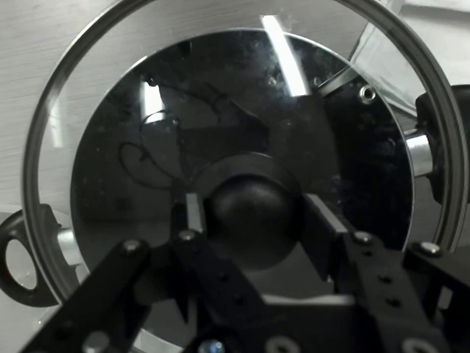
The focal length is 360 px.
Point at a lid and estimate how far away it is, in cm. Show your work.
Position in the image: (208, 99)
Opposite edges: (25, 151), (464, 144)
Span in the image = √((464 - 25)² + (151 - 144)²) = 439 px
Physical span ≈ 24.4 cm
Depth = focal length × physical span / span in the image = 360 × 24.4 / 439 = 20.0 cm
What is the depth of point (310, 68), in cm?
19.8
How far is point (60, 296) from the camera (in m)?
0.217
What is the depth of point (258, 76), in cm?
19.8
